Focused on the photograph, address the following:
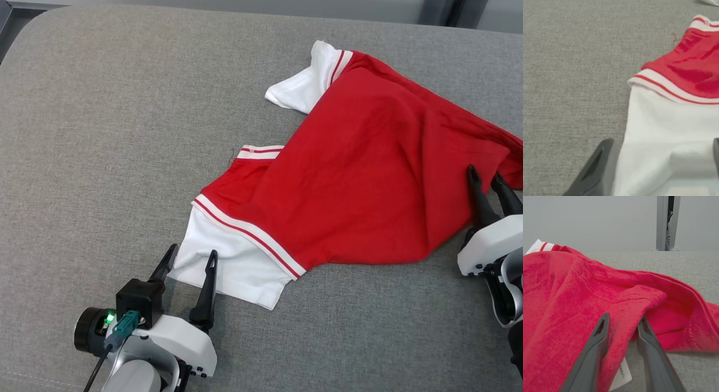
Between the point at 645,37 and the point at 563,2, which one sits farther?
the point at 563,2

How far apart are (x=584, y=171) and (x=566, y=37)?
0.504 ft

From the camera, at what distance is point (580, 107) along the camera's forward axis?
153mm

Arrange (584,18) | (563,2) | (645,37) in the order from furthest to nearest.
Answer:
(563,2)
(584,18)
(645,37)

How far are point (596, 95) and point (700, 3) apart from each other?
171 millimetres

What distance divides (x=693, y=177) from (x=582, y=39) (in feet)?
0.482

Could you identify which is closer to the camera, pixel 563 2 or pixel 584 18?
pixel 584 18

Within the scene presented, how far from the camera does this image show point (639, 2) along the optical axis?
0.266 meters

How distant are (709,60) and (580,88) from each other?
92mm

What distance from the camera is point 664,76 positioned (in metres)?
0.154

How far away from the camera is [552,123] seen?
147mm

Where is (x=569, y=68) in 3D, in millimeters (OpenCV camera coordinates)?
(-35, -20, 183)

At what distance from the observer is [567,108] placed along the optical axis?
0.154 m

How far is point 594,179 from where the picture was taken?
8.0 centimetres

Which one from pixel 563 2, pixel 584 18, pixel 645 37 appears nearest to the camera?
pixel 645 37

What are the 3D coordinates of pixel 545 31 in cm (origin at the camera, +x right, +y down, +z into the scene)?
(-6.2, -5.4, 22.6)

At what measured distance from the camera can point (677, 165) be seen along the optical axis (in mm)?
113

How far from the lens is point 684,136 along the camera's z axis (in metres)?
0.120

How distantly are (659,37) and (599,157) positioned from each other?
140mm

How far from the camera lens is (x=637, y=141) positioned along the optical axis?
0.126m

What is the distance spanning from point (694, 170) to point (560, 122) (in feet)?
0.263

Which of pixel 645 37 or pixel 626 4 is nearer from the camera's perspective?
pixel 645 37

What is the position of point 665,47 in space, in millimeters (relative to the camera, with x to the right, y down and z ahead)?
(35, -39, 192)
